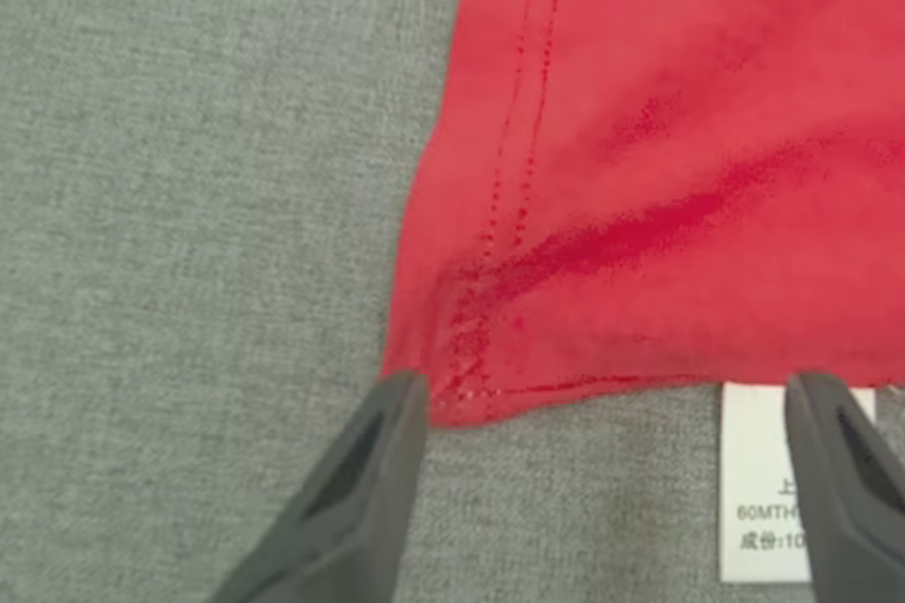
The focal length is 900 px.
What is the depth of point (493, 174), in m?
0.145
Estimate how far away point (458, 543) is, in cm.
12.9
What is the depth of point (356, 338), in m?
0.136
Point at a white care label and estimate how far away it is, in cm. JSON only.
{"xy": [765, 557], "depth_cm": 13.6}
